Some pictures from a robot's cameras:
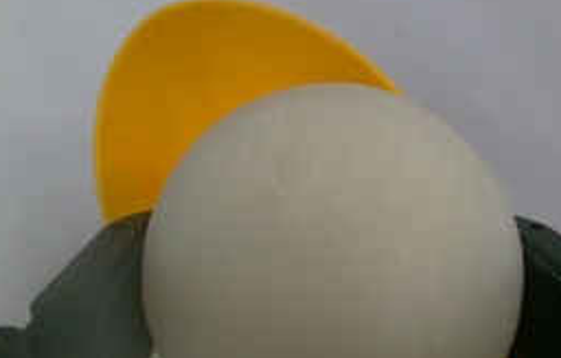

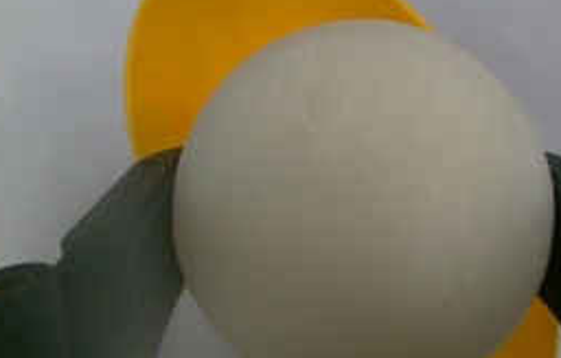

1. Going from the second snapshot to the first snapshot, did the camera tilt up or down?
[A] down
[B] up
B
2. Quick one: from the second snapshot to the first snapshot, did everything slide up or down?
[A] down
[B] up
A
